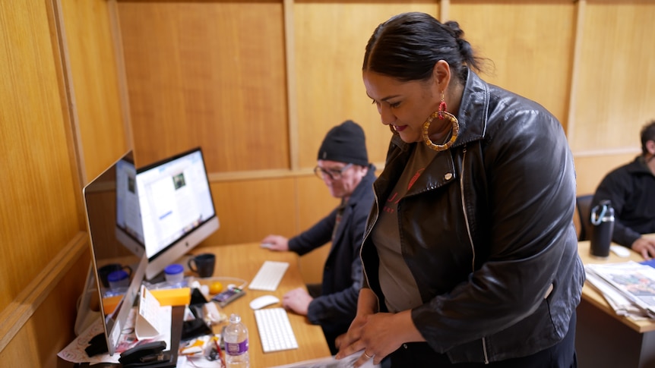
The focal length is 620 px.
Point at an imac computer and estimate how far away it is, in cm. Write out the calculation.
Location: (109, 261)
Opposite edges: (107, 168), (110, 353)
Span in pixels = √((110 - 107)² + (353 - 168)²) = 185 px
Actual span ≈ 48.9 cm
Distance from the camera = focal length · actual span / span in pixels = 620 · 48.9 / 185 = 163.9 cm
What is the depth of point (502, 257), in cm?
130.8
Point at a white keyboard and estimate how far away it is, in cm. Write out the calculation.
Location: (275, 330)
Opposite edges: (264, 308), (286, 349)
Span in pixels = √((286 - 264)² + (349 - 308)²) = 47 px
Actual span ≈ 14.3 cm
Distance from the camera = focal length · actual span / span in pixels = 620 · 14.3 / 47 = 188.6 cm
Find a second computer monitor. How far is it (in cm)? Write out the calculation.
Location: (175, 209)
Opposite edges: (153, 277), (184, 152)
Span in pixels = √((184 - 153)² + (277 - 152)²) = 129 px
Actual span ≈ 46.9 cm
Distance from the camera = focal length · actual span / span in pixels = 620 · 46.9 / 129 = 225.4 cm
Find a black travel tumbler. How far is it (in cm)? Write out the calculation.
Location: (602, 229)
Opposite edges: (599, 257), (605, 199)
Span in pixels = √((605 - 599)² + (257 - 199)²) = 58 px
Actual span ≈ 21.3 cm
Distance from the camera = focal length · actual span / span in pixels = 620 · 21.3 / 58 = 227.7 cm
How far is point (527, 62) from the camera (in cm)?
315.9
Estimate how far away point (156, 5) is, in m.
2.69
